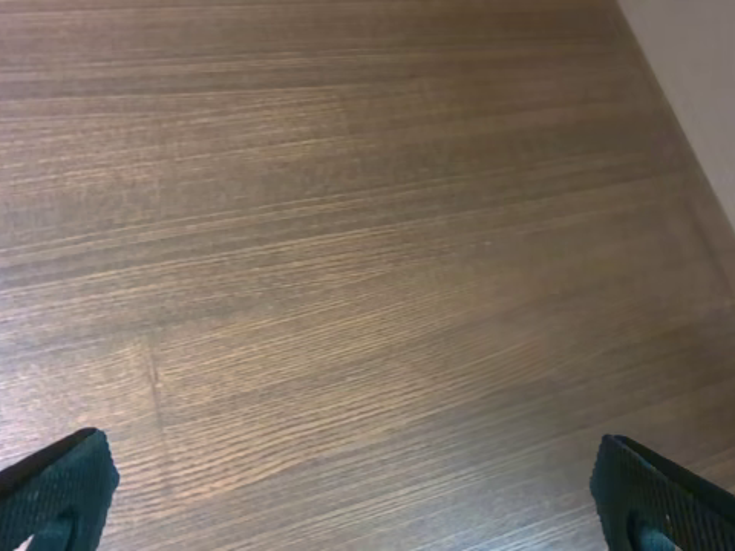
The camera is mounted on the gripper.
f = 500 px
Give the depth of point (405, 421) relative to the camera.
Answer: 32.0 cm
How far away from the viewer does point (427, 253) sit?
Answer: 35.8 cm
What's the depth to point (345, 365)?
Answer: 32.0 cm
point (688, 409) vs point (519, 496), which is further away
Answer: point (688, 409)
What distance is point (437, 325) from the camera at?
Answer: 34.5 cm
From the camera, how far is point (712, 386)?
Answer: 39.1 cm
